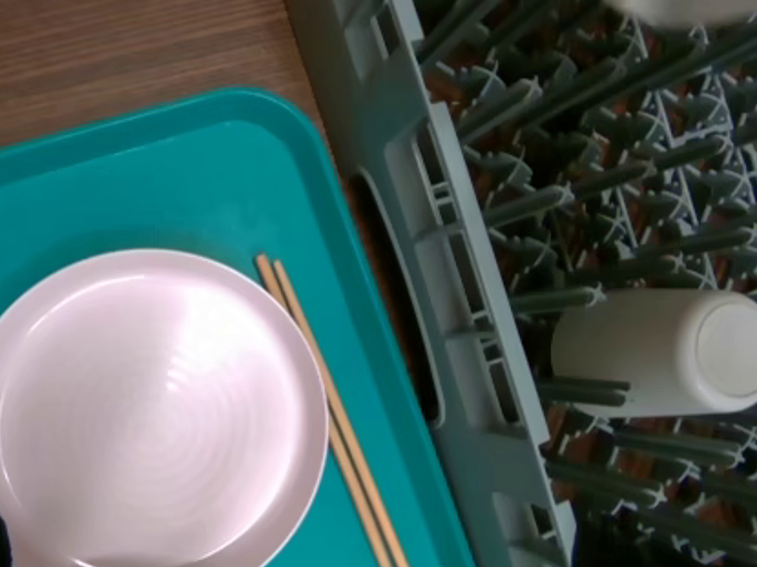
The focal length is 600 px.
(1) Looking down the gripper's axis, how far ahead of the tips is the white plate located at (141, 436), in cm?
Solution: 18.9 centimeters
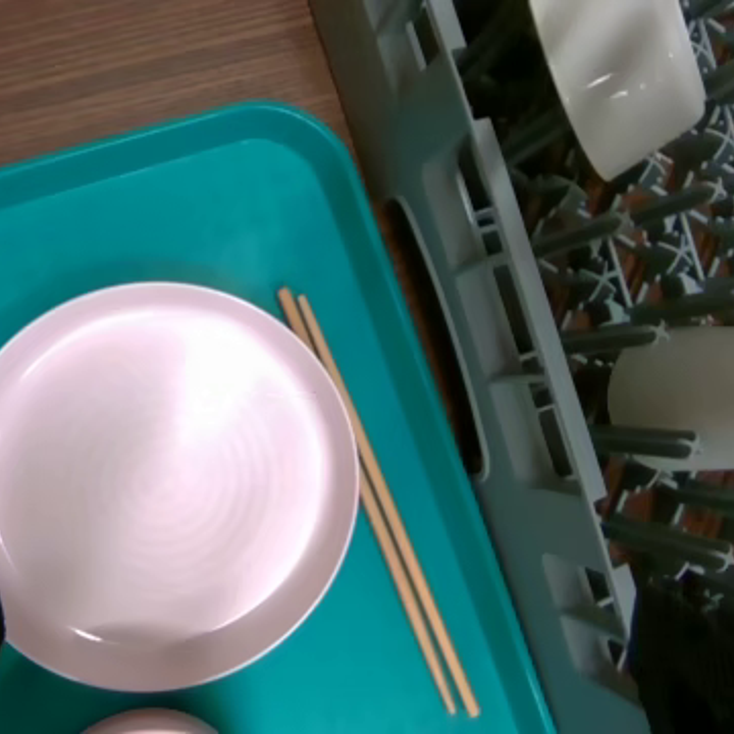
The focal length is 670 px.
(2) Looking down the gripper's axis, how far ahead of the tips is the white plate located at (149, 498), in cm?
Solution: 18.8 centimeters
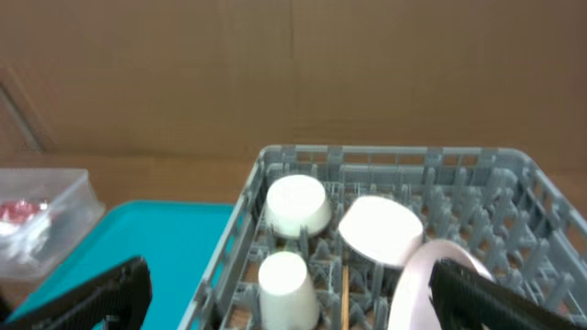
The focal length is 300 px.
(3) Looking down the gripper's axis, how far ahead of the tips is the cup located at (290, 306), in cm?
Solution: 16.7 centimeters
